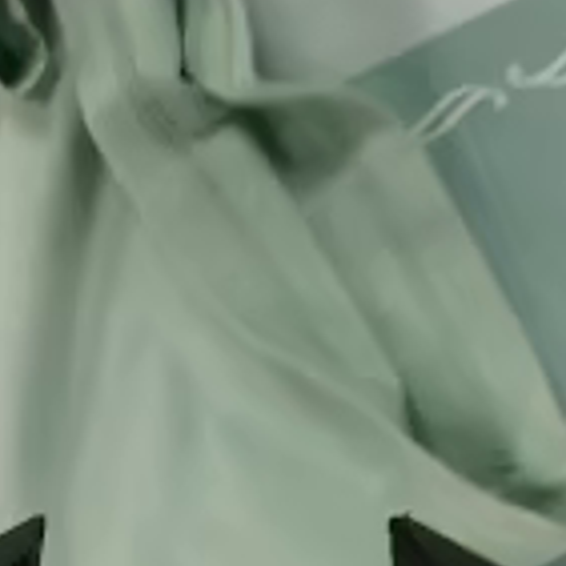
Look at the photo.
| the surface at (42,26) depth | 0.295 metres |
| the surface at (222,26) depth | 0.262 metres |
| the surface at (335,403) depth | 0.270 metres |
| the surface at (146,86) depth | 0.273 metres |
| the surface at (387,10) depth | 0.240 metres |
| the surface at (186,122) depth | 0.273 metres |
